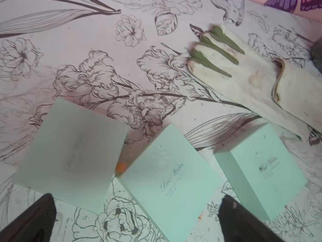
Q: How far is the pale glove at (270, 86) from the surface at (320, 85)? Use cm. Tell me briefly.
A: 13 centimeters or so.
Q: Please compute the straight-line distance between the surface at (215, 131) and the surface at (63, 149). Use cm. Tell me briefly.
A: Approximately 23 centimeters.
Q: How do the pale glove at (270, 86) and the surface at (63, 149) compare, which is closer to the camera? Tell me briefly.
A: The surface at (63, 149), it seems.
